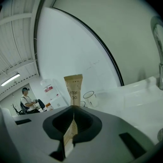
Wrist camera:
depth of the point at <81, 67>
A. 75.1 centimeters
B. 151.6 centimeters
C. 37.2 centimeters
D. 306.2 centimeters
C
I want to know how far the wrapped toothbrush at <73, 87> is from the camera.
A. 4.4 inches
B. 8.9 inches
A
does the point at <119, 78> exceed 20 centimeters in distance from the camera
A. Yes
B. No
A
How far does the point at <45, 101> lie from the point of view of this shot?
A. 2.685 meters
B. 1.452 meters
A
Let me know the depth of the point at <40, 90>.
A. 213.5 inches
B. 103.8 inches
B
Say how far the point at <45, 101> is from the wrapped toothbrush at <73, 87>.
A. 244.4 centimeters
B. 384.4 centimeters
B
